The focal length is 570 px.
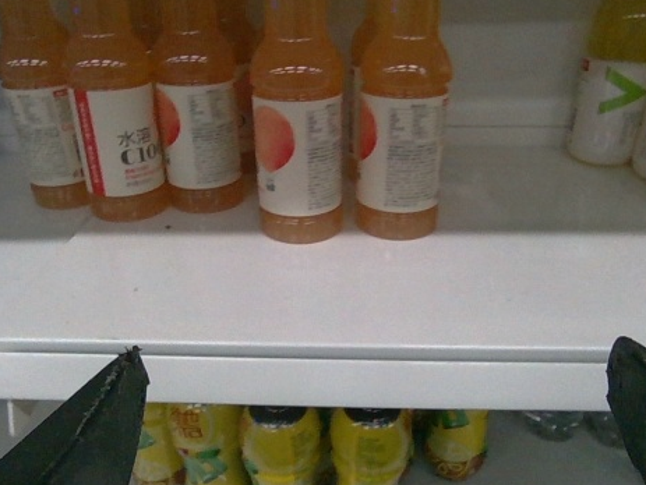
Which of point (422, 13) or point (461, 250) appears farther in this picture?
point (461, 250)

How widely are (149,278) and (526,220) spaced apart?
287mm

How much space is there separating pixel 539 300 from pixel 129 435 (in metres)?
0.305

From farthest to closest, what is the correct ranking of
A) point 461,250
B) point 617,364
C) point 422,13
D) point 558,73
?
point 558,73
point 461,250
point 422,13
point 617,364

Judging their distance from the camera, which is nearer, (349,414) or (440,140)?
(440,140)

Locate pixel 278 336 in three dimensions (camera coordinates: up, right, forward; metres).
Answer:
(-0.053, -0.025, 0.316)

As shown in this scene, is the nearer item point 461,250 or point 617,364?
point 617,364

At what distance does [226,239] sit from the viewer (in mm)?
414

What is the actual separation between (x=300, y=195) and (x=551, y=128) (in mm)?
328

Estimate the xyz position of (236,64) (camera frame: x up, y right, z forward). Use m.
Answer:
(0.141, -0.069, 0.445)

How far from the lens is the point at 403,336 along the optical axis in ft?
1.034

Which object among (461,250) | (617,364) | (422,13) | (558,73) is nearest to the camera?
(617,364)

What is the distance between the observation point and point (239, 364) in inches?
12.19

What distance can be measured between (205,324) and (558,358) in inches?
7.83

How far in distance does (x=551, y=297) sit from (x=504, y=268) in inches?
1.56

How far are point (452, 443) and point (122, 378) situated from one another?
510mm

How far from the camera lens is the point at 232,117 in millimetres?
432

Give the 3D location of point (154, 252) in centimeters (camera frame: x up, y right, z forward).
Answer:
(-0.8, -12.0, 39.8)

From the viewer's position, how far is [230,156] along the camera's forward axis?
44.2 centimetres

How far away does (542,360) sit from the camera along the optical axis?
30.7 centimetres

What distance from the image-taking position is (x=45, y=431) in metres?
0.076

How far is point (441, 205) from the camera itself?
46.8 centimetres

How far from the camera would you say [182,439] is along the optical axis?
45.6 centimetres
